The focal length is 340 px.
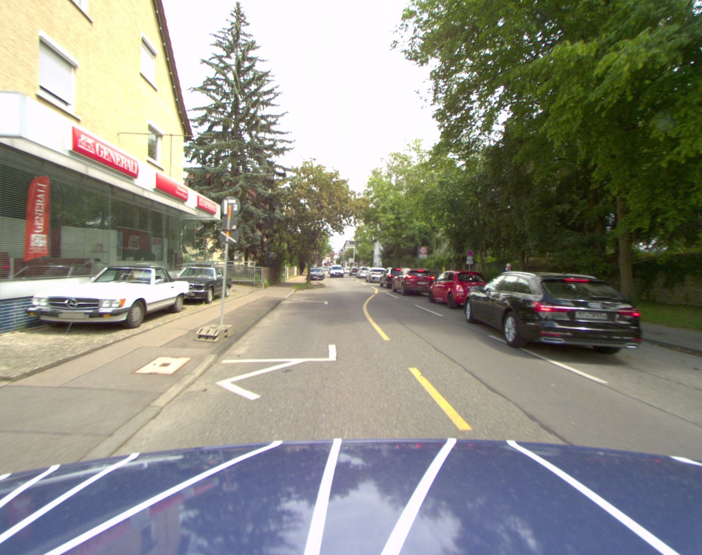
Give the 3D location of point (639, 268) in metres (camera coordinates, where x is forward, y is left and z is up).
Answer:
(15.27, -12.47, 0.42)

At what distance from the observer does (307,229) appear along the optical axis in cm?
2378

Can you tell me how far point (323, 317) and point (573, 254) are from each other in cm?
1121

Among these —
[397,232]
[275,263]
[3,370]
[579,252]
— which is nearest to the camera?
[3,370]

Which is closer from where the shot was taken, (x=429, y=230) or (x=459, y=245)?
(x=459, y=245)

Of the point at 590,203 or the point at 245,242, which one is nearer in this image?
the point at 590,203

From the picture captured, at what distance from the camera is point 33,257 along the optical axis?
6.66 meters

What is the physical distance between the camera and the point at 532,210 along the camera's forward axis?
15602 millimetres

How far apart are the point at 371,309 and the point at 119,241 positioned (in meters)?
8.69

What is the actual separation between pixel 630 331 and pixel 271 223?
2096 centimetres

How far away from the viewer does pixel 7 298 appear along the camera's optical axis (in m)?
5.99

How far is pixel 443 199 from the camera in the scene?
72.9ft

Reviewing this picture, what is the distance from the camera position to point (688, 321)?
1067cm

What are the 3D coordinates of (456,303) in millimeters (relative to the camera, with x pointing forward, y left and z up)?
(12583, -3805, -955)

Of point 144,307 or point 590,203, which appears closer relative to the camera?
point 144,307

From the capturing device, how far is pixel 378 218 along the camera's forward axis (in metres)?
47.2

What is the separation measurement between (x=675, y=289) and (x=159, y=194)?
18.9m

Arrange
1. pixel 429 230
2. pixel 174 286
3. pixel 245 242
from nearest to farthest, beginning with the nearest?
pixel 174 286
pixel 245 242
pixel 429 230

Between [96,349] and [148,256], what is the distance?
6339 millimetres

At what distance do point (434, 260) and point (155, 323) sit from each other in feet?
109

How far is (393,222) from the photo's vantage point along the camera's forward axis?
46.1m

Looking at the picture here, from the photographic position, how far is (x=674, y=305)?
45.2 ft

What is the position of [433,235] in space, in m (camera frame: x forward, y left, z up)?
(39.61, -9.40, 4.85)
